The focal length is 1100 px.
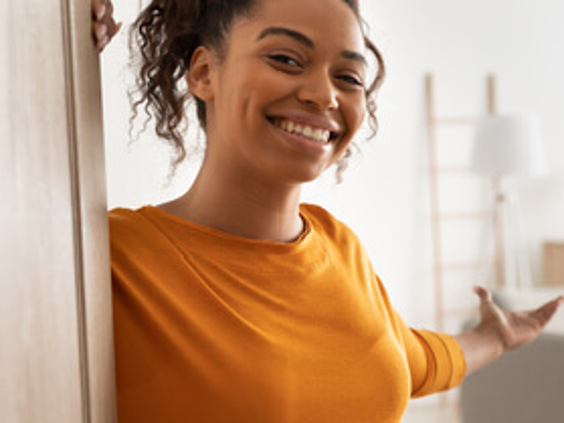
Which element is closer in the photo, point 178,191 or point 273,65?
point 273,65

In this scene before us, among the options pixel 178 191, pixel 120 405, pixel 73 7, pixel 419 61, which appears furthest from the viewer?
pixel 419 61

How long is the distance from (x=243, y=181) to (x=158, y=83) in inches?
7.6

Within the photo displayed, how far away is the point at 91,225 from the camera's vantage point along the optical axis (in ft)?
3.13

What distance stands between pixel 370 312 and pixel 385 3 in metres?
4.58

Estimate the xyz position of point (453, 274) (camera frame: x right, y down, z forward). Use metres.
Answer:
(0.95, 0.35, 6.02)

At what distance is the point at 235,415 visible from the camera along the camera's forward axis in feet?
3.64

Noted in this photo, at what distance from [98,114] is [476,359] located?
30.4 inches

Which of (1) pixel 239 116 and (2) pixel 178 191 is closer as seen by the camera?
(1) pixel 239 116

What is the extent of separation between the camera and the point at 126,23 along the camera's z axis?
2.17 m

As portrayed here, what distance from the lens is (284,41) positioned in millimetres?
1174

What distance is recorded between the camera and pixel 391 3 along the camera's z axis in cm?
573

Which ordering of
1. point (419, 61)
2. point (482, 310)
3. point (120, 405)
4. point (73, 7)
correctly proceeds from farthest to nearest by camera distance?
point (419, 61)
point (482, 310)
point (120, 405)
point (73, 7)

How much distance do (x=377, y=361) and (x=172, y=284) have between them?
258 mm

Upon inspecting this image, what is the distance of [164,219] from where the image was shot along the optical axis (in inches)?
47.0

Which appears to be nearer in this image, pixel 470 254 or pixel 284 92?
pixel 284 92

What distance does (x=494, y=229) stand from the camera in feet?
20.0

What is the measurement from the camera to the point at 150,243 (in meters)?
1.15

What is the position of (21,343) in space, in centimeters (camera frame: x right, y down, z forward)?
(-18, 9, 80)

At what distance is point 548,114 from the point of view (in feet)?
20.7

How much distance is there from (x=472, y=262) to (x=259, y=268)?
197 inches

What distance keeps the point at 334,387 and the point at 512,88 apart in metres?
5.23

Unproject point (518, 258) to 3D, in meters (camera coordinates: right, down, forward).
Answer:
(1.34, 0.26, 6.14)
